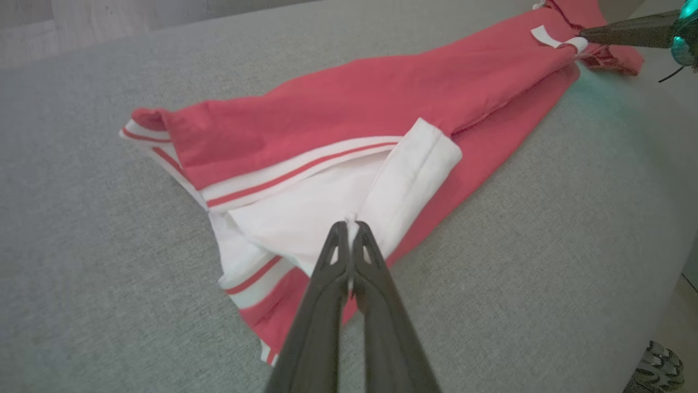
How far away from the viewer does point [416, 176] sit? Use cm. That's 14.1 cm.
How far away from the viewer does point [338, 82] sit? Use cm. That's 19.0 cm.
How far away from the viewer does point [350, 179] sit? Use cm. That's 15.7 cm.
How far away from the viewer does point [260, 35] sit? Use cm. That's 24.8 cm.
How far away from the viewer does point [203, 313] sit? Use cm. That's 13.6 cm.
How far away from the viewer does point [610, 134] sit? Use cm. That's 28.0 cm.
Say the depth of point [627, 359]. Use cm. Roughly 18.5 cm.
